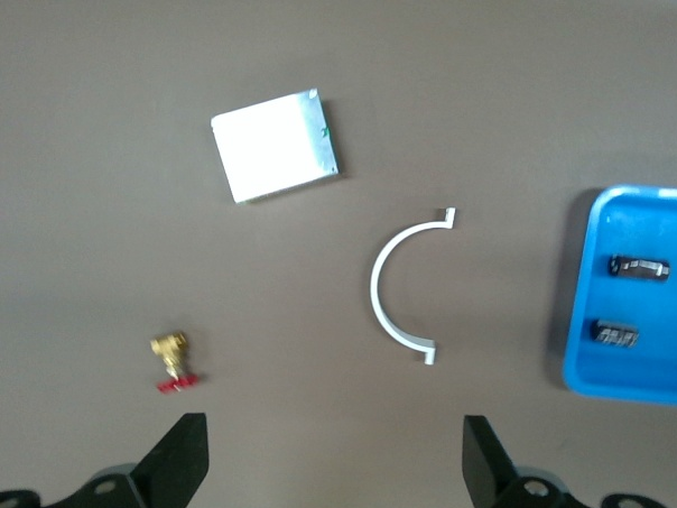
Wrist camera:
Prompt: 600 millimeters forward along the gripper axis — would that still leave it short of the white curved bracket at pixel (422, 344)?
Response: nope

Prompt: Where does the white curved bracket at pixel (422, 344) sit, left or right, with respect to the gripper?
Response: right

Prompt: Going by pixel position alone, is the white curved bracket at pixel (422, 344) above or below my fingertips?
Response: above

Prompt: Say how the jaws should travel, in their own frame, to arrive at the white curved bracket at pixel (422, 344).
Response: right: 86 millimeters, down: 62 millimeters and forward: 386 millimeters

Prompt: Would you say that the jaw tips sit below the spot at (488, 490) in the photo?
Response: nope

